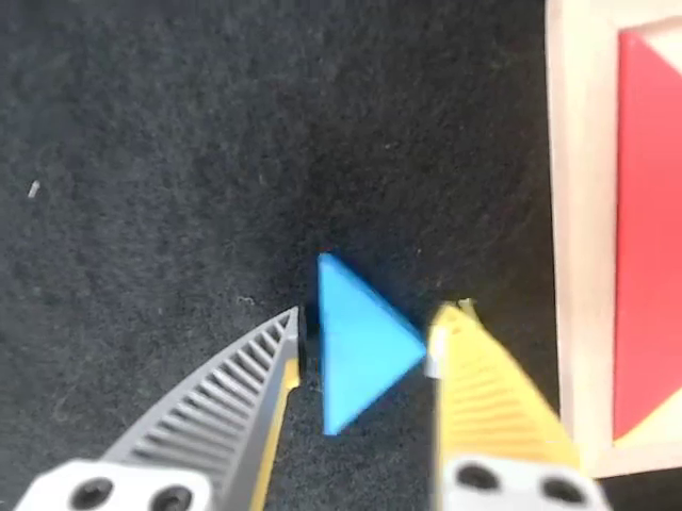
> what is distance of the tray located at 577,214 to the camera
The tray located at 577,214 appears at a camera distance of 10.4 centimeters.
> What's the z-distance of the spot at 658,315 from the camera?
Along the camera's viewing axis, the spot at 658,315 is 11.3 centimeters out.
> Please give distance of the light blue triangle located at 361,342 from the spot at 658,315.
Measured point to point, the light blue triangle located at 361,342 and the spot at 658,315 are 6.9 centimeters apart.
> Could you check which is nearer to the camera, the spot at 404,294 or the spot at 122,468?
Of the spot at 404,294 and the spot at 122,468, nearest the camera position is the spot at 122,468.
